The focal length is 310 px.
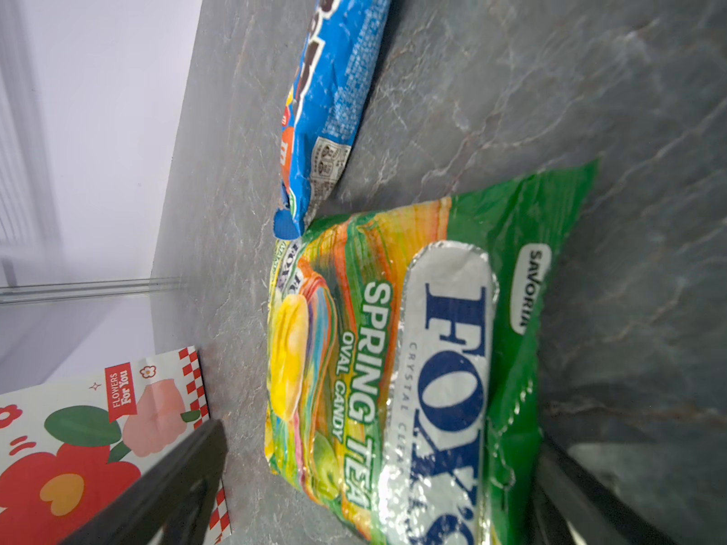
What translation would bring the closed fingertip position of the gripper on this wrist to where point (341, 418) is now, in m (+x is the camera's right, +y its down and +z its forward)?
(-0.008, 0.001, 0.014)

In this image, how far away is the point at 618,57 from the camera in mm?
73

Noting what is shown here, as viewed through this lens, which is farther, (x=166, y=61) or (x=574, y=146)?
(x=166, y=61)

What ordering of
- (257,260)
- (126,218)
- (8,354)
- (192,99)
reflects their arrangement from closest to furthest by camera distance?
(257,260)
(192,99)
(126,218)
(8,354)

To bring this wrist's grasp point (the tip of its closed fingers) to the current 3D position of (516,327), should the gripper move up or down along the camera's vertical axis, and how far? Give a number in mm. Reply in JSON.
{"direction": "up", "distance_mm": 34}

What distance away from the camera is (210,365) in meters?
0.38

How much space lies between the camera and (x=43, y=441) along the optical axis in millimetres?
304

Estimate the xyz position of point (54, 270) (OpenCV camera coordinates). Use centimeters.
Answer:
(-73.0, -0.5, 73.1)

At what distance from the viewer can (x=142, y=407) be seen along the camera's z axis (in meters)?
0.35

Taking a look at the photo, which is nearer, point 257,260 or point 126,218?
point 257,260

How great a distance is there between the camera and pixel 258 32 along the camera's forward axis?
232 mm

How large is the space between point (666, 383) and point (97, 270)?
40.61 inches

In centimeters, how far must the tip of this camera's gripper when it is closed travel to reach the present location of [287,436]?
5.1

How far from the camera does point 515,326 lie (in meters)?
0.08

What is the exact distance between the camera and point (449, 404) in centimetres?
8.5

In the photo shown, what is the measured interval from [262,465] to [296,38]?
30.3 cm

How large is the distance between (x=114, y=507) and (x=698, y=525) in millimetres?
128

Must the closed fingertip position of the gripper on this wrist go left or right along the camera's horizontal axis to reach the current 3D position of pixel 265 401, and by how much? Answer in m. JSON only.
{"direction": "left", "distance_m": 0.080}

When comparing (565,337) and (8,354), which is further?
(8,354)

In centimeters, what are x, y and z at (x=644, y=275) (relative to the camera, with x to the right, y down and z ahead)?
(6.7, 0.1, 7.2)

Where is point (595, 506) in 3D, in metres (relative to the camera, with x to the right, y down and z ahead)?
(0.046, 0.043, 0.061)

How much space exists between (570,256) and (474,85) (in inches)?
2.43

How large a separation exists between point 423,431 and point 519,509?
0.03 m

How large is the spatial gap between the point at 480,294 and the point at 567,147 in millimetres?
45

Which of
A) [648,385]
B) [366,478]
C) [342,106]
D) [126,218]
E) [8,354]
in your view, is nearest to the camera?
[648,385]

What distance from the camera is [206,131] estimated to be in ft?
1.15

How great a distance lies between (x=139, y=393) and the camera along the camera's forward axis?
36.1 centimetres
